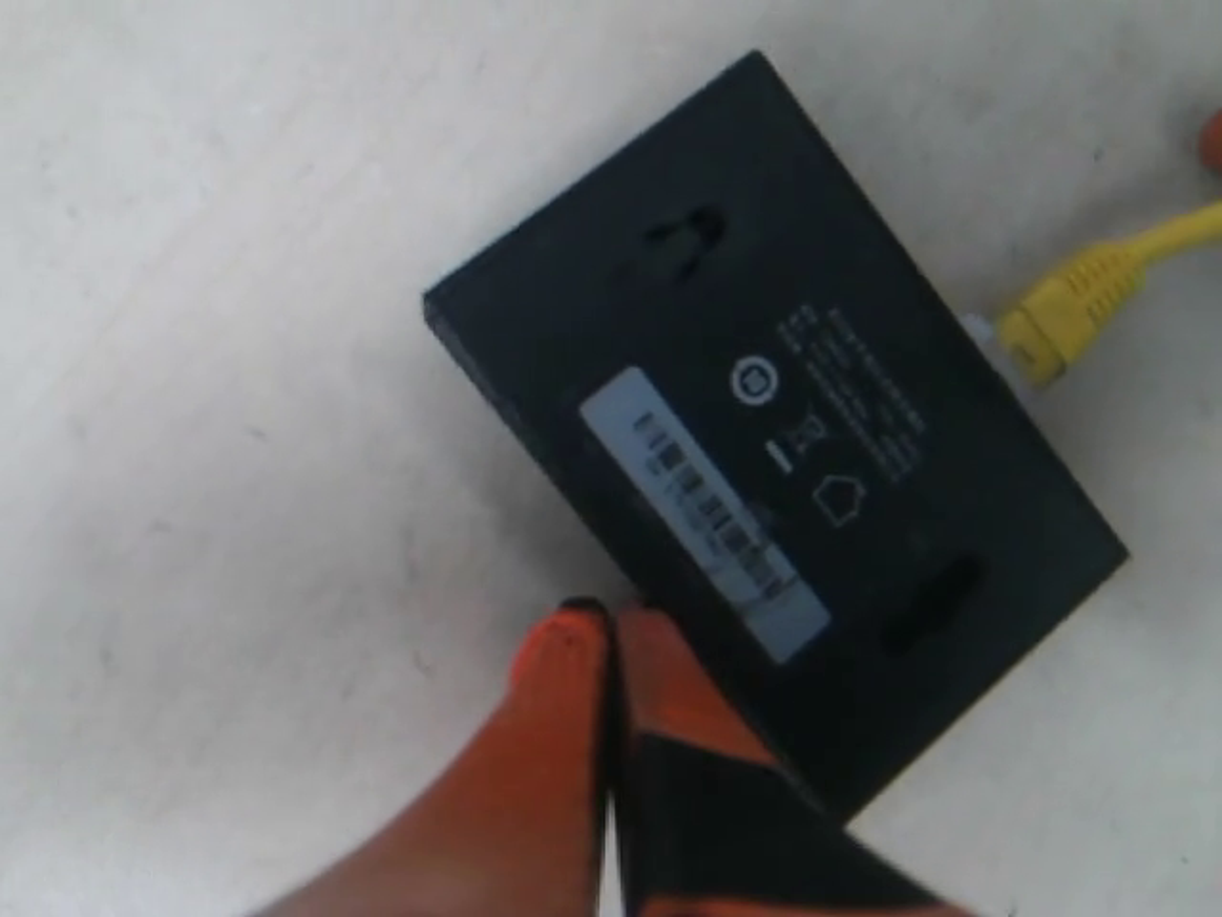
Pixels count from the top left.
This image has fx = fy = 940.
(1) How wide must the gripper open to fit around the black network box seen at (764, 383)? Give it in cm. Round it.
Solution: Approximately 5 cm.
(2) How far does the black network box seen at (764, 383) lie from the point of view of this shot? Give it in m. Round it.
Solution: Approximately 0.11 m.
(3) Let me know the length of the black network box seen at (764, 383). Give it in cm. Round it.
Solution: Approximately 8 cm.
